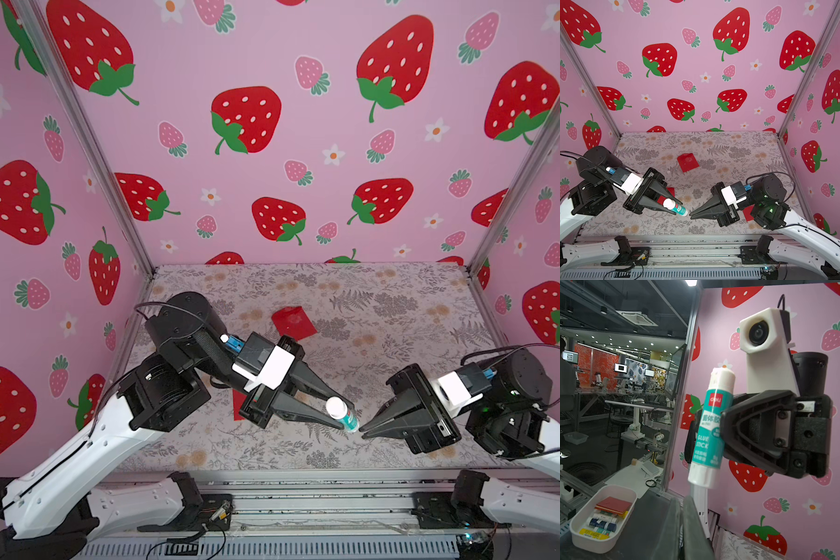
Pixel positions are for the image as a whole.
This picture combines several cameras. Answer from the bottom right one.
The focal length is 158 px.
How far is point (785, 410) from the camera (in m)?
0.131
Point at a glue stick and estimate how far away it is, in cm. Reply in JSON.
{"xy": [710, 430], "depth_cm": 10.9}
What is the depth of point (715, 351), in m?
0.648
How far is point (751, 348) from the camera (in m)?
0.162
